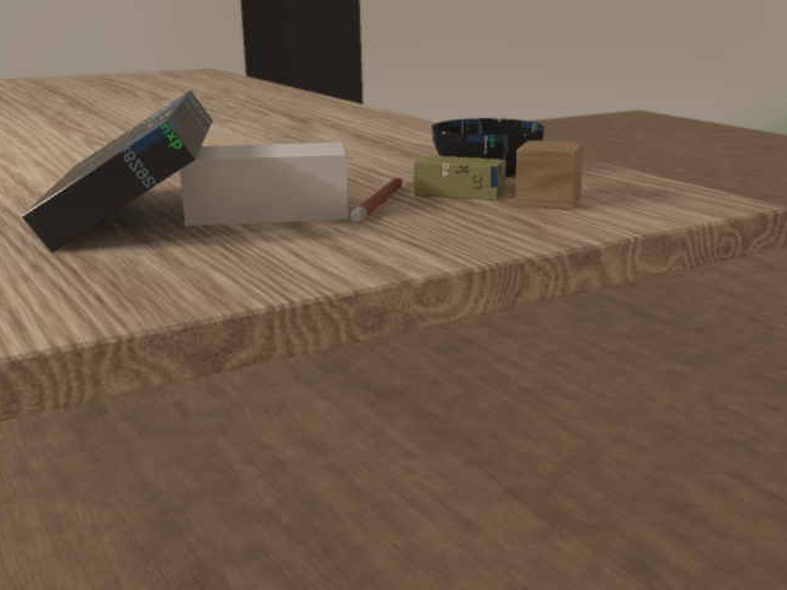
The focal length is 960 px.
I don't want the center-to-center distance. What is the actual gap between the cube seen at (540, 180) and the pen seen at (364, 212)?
approximately 9.5 centimeters
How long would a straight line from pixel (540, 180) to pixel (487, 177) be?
approximately 4.5 centimeters
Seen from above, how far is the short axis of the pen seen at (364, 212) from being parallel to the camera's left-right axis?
approximately 15°
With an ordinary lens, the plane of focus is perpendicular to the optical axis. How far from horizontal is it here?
approximately 71°
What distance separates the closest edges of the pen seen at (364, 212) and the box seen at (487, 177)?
approximately 1.5 centimeters
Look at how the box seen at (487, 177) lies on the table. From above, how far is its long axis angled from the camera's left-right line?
approximately 19°
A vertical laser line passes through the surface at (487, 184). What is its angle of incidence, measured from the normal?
approximately 90°
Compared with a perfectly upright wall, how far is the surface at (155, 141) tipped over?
approximately 0°
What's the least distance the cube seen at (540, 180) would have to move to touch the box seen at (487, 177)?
approximately 1.8 centimeters
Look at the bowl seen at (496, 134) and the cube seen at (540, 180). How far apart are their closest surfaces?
approximately 4.2 centimeters
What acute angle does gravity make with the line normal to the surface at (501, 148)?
approximately 79°
